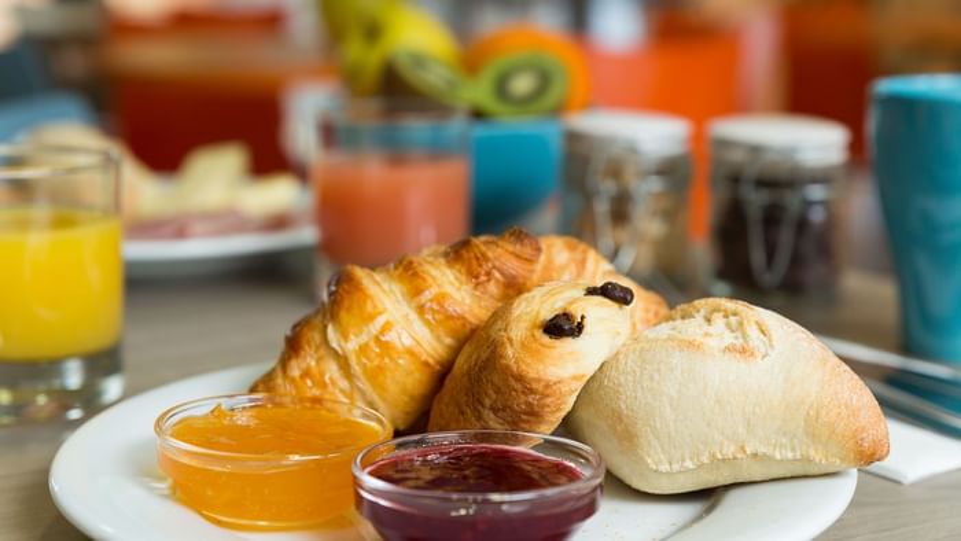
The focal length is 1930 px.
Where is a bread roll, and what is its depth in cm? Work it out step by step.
Pixel: (728, 403)
Edges: (577, 403), (879, 408)
Size in the image = √((879 − 577)² + (408 − 403)²) = 302 px
Real size ≈ 9.1 cm
Depth = focal length × real size / size in the image = 1930 × 9.1 / 302 = 58.2 cm
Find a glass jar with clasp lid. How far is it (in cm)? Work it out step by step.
Pixel: (776, 206)
Edges: (774, 302), (777, 114)
Size in the image = √((777 − 774)² + (302 − 114)²) = 188 px
Real size ≈ 8.0 cm
Depth = focal length × real size / size in the image = 1930 × 8.0 / 188 = 82.1 cm
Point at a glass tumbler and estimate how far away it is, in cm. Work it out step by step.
Pixel: (389, 180)
Edges: (319, 284), (442, 106)
Size in the image = √((442 − 319)² + (284 − 106)²) = 216 px
Real size ≈ 9.7 cm
Depth = focal length × real size / size in the image = 1930 × 9.7 / 216 = 86.7 cm
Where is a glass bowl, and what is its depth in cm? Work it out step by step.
Pixel: (267, 468)
Edges: (159, 466), (390, 433)
Size in the image = √((390 − 159)² + (466 − 433)²) = 233 px
Real size ≈ 6.9 cm
Depth = focal length × real size / size in the image = 1930 × 6.9 / 233 = 57.2 cm
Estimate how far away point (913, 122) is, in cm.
73.7
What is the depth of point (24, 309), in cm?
67.7
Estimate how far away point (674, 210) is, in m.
0.870
